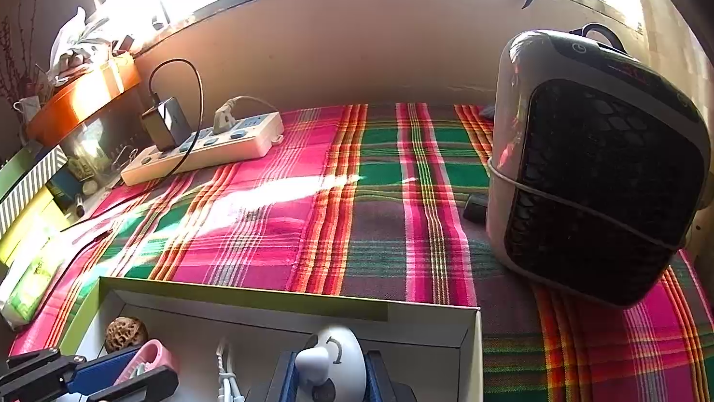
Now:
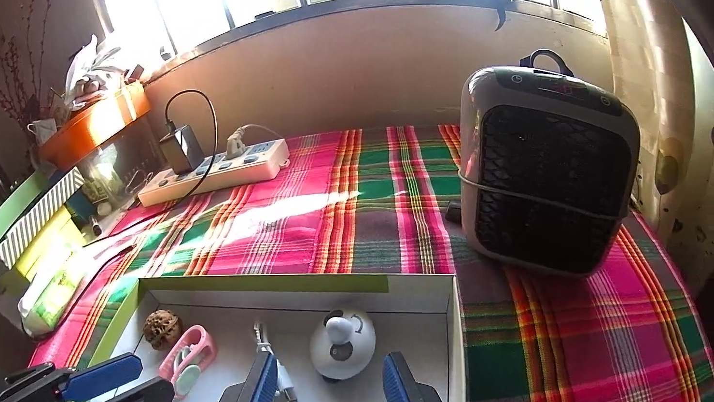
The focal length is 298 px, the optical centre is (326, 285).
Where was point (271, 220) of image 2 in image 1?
[253, 206]
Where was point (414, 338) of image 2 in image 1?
[416, 380]
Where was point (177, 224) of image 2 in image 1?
[155, 207]
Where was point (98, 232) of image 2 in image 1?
[81, 213]
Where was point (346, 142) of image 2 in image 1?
[349, 117]
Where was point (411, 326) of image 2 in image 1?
[413, 363]
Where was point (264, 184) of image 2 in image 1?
[252, 163]
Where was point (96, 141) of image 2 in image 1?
[80, 117]
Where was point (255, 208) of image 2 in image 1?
[238, 191]
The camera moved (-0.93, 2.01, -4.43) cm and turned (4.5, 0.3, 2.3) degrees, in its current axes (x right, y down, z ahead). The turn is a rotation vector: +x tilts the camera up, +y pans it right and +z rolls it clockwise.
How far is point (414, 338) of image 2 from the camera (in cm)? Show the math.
In image 1: (416, 380)
Lens distortion: too large to triangulate
Depth ≈ 16.6 cm
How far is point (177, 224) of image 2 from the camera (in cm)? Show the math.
In image 1: (155, 207)
Lens distortion: too large to triangulate
Depth ≈ 33.6 cm
